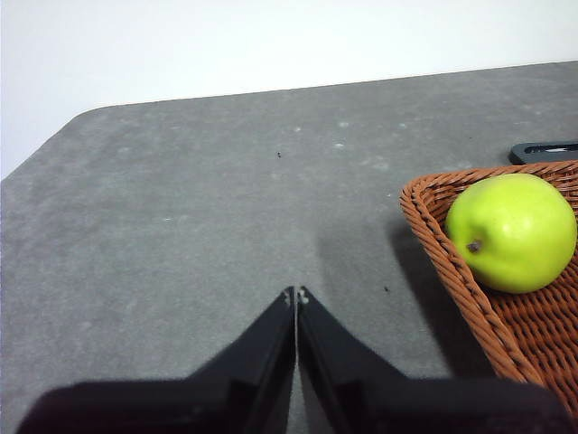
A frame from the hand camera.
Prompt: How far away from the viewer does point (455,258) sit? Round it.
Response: 9 inches

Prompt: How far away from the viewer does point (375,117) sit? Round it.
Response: 23 inches

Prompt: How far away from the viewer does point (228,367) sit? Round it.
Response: 3 inches

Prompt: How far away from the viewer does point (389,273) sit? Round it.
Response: 12 inches

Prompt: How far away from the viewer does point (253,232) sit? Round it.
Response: 15 inches

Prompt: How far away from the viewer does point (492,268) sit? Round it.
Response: 9 inches

